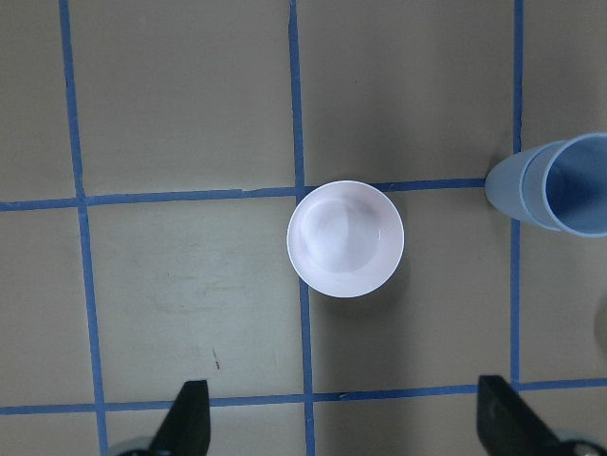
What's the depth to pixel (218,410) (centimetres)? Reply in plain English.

Pixel (218,410) sits 50.7cm from the camera.

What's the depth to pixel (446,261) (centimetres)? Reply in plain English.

Pixel (446,261) sits 49.2cm from the camera.

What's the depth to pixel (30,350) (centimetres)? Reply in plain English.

Pixel (30,350) sits 49.7cm from the camera.

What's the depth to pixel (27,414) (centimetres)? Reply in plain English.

Pixel (27,414) sits 50.4cm from the camera.

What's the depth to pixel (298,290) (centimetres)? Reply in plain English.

Pixel (298,290) sits 49.4cm from the camera.

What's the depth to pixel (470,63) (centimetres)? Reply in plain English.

Pixel (470,63) sits 47.1cm from the camera.

